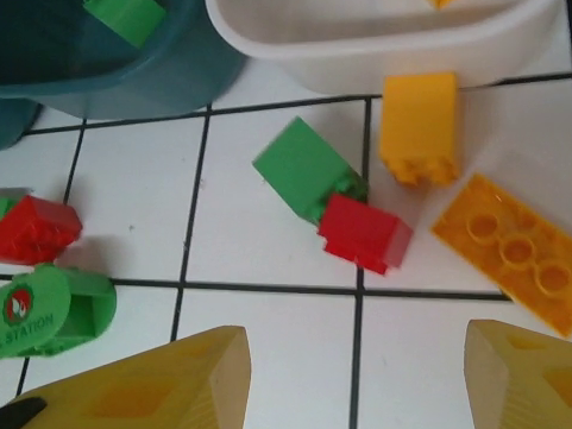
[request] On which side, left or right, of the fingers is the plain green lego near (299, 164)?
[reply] left
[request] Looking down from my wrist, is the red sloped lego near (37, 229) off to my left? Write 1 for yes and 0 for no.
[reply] 1
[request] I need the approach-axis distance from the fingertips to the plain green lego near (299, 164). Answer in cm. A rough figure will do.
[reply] 12 cm
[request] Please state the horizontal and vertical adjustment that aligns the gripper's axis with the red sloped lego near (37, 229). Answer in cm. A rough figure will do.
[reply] 18 cm left, 7 cm down
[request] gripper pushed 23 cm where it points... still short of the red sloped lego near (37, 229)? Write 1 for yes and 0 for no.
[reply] 0
